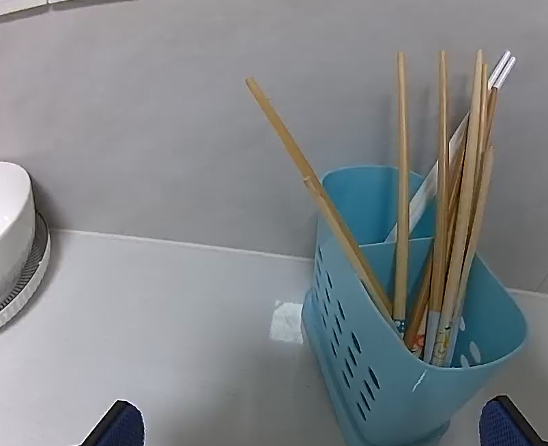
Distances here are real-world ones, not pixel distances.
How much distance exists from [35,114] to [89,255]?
0.151m

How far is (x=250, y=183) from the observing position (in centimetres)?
35.5

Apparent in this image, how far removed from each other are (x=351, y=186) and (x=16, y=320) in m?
0.316

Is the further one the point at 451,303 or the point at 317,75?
the point at 317,75

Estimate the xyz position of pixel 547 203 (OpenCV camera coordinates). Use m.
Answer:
(0.235, -0.026, 0.311)

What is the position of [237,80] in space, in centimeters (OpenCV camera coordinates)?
(-2.8, -10.5, 29.8)

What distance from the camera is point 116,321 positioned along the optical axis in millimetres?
336

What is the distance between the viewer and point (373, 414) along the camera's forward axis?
22.3 centimetres

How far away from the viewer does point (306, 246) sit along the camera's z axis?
39.0cm

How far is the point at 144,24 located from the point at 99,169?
144 mm

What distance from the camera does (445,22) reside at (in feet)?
0.802

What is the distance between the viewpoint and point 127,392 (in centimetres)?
28.6

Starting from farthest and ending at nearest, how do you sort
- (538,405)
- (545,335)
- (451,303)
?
(545,335), (538,405), (451,303)

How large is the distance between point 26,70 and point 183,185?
0.183 meters

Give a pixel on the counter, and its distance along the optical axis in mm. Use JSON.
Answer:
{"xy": [177, 363], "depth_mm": 309}

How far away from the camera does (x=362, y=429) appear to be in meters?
0.242

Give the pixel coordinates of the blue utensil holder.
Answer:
(413, 339)

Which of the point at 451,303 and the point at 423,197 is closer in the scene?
the point at 451,303

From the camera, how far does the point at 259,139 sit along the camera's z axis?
327 millimetres
